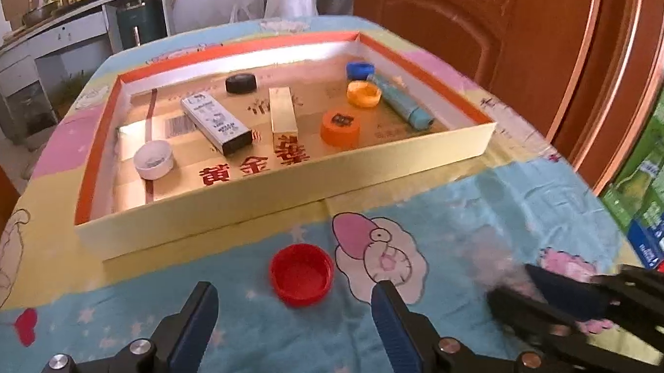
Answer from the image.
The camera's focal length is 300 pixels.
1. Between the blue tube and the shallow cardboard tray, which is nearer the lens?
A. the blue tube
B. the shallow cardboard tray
B.
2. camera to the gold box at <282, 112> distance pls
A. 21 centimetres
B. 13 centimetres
A.
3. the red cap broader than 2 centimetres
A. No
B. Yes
B.
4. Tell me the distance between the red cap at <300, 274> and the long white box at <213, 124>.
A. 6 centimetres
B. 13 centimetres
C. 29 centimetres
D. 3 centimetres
B.
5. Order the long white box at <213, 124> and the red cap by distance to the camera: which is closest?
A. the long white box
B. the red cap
B.
